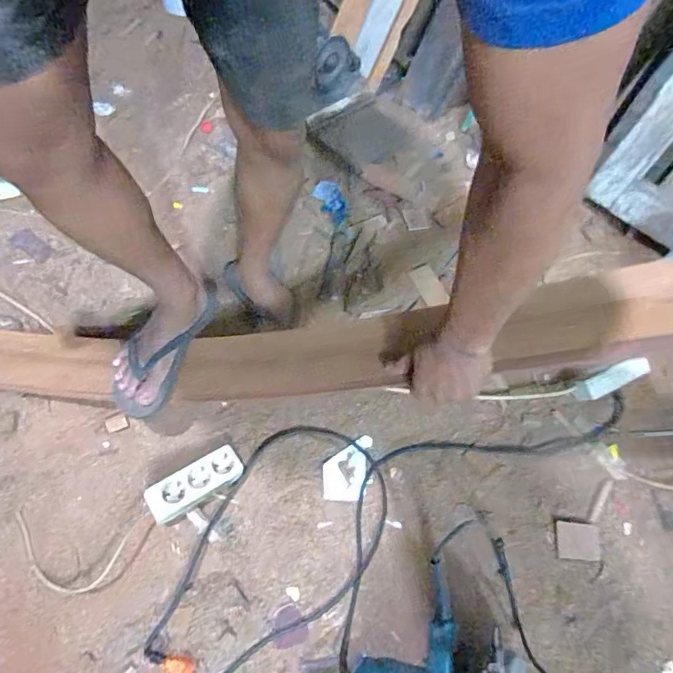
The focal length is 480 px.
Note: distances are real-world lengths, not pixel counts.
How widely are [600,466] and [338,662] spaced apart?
540 mm

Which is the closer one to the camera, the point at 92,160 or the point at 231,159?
the point at 92,160

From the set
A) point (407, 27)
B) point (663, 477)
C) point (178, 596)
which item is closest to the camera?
point (178, 596)

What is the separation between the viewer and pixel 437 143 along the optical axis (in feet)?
4.057

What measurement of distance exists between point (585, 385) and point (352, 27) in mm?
1002

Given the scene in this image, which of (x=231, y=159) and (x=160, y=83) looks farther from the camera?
(x=160, y=83)

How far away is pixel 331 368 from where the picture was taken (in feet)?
3.082

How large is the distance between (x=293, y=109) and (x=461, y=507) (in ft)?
3.193

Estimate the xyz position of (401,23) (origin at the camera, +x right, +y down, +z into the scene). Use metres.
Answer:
(0.160, -0.772, 1.166)

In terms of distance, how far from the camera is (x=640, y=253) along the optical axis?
3.399 feet

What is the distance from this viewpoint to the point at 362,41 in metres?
1.193

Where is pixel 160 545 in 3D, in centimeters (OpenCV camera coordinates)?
(-28.3, 33.5, 77.2)

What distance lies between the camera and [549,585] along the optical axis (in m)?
0.764

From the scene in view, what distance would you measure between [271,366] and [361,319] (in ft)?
0.696

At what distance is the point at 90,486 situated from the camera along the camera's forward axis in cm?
81.9

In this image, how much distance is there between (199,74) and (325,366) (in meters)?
1.075

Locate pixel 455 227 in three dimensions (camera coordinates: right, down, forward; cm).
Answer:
(27.9, -25.5, 111.1)

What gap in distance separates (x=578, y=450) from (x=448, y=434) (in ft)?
0.750

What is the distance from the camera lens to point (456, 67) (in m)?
1.173

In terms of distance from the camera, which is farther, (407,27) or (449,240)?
(407,27)

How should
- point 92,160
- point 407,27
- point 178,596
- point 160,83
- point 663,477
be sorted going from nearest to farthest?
1. point 92,160
2. point 178,596
3. point 663,477
4. point 407,27
5. point 160,83

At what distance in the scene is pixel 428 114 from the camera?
1.249 m

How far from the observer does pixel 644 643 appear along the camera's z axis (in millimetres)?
731
